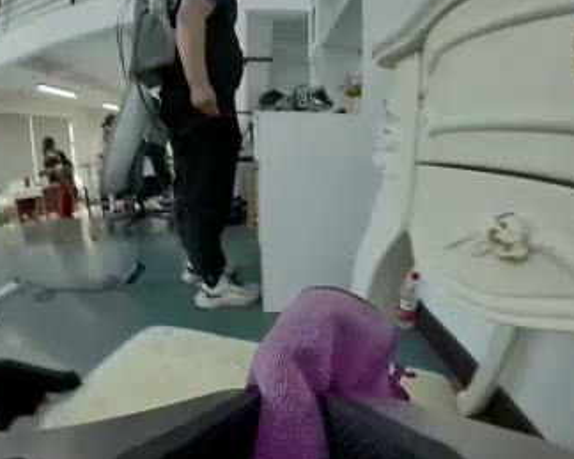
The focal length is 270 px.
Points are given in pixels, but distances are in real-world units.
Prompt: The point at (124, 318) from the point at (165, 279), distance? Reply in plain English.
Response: Taking depth into account, the point at (124, 318) and the point at (165, 279) are 0.360 meters apart.

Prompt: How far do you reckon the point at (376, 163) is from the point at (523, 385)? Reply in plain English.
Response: The point at (523, 385) lies at a distance from the point at (376, 163) of about 0.623 meters.

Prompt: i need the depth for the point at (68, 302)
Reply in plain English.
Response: The estimated depth of the point at (68, 302) from the camera is 1.116 meters.

